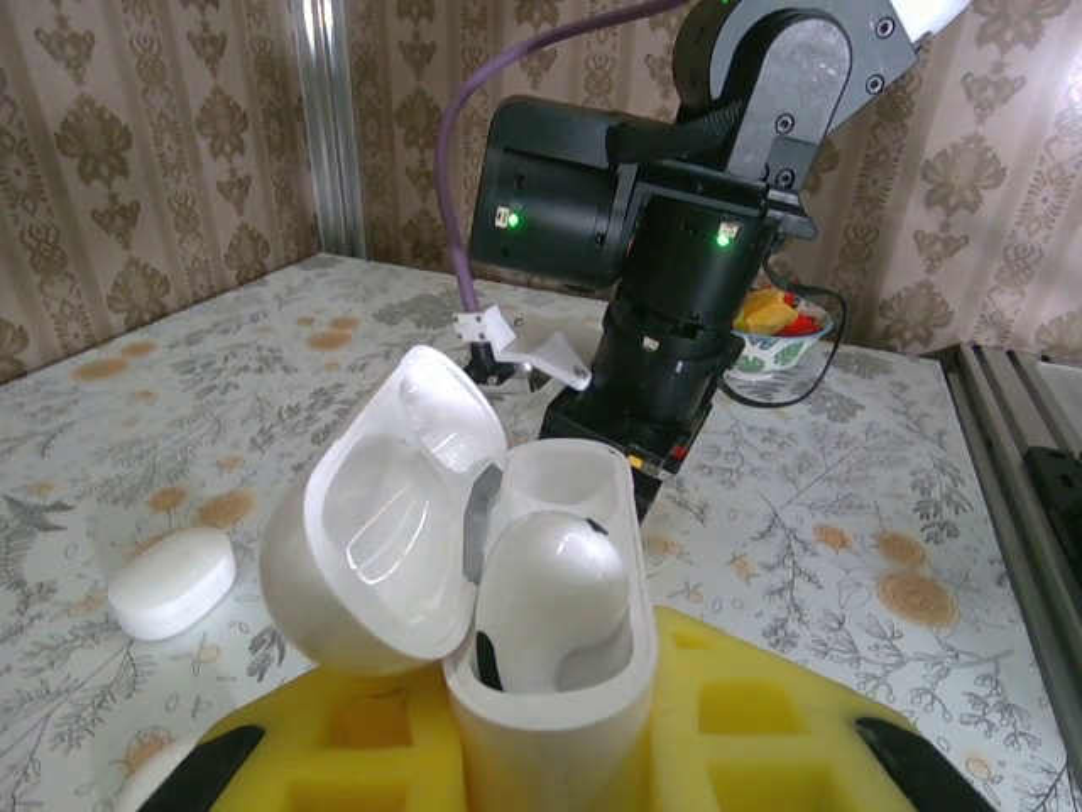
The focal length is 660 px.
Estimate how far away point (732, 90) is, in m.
0.233
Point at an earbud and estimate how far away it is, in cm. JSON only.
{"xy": [553, 591], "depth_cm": 6.8}
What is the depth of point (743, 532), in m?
0.392
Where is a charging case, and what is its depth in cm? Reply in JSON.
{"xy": [381, 537], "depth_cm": 7.1}
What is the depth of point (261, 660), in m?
0.300
